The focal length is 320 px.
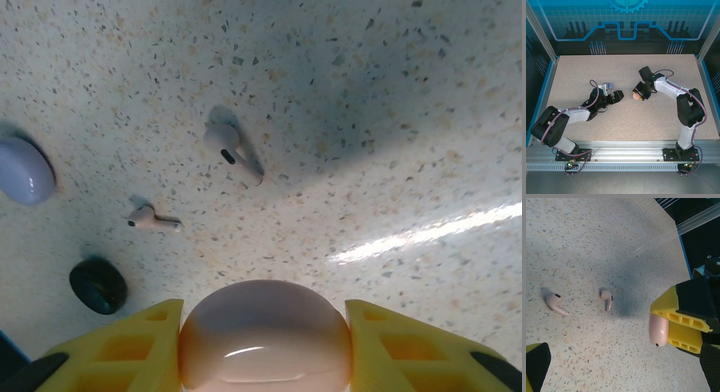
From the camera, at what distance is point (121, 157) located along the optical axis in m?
0.184

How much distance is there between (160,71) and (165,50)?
10 mm

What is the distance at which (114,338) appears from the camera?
7.1cm

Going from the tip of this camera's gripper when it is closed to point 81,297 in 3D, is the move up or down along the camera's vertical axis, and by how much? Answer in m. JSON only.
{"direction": "down", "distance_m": 0.045}

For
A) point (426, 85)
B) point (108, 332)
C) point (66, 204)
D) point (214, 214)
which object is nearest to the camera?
point (108, 332)

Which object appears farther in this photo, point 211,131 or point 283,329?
point 211,131

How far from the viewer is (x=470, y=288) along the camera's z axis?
131 millimetres

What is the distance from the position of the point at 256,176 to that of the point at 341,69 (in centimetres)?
5.6

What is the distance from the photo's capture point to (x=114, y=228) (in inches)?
8.81

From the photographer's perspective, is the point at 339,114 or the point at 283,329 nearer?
the point at 283,329

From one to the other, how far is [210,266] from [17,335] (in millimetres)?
471

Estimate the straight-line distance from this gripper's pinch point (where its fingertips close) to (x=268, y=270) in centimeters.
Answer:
8.5

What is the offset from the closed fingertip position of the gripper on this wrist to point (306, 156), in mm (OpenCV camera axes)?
(17, -53, 41)

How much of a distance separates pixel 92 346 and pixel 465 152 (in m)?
0.123

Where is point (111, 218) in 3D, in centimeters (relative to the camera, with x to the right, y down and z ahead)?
(-10.4, 1.3, 21.9)

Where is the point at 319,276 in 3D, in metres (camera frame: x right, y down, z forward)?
(0.029, 0.039, 0.163)

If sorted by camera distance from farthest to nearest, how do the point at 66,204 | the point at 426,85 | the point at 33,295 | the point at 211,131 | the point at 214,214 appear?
1. the point at 33,295
2. the point at 66,204
3. the point at 214,214
4. the point at 211,131
5. the point at 426,85

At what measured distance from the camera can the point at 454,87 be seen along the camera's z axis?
0.331 ft

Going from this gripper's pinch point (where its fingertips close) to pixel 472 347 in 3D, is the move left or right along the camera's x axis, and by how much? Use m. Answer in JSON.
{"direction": "right", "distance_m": 0.041}

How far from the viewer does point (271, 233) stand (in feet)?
0.535

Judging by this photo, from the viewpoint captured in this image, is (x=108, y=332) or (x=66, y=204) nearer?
(x=108, y=332)

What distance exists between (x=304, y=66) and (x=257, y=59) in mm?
19

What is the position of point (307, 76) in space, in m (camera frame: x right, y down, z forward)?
(0.017, -0.045, 0.119)

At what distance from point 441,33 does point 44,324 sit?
0.491 meters

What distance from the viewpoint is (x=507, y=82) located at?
0.095 metres

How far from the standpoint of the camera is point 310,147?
132 millimetres

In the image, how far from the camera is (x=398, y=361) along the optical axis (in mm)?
60
